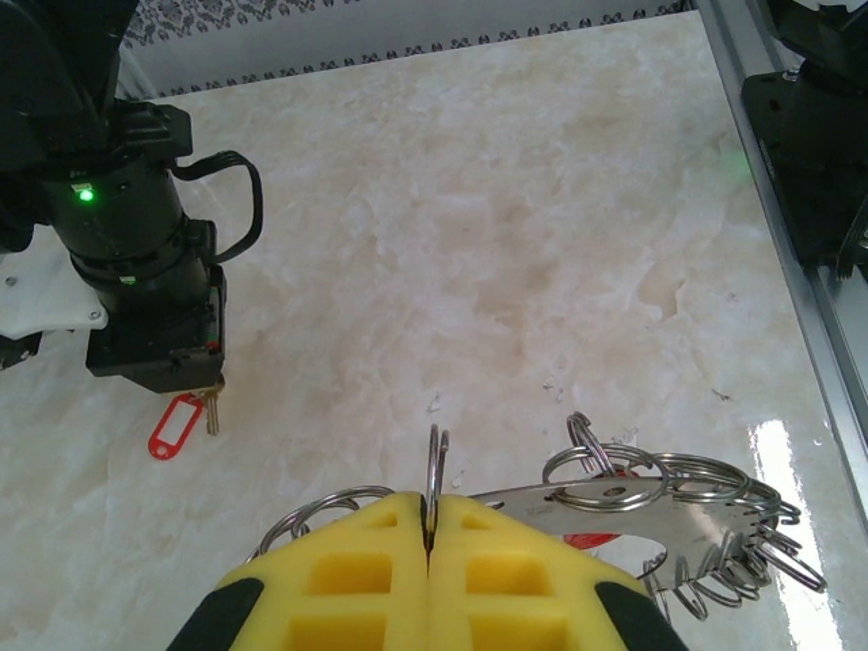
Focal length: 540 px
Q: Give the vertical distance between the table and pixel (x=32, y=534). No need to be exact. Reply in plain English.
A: It's 0 mm up.
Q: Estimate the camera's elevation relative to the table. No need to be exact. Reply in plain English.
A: It's 294 mm up.
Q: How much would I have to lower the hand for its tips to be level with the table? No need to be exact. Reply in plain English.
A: The tips are 200 mm up.
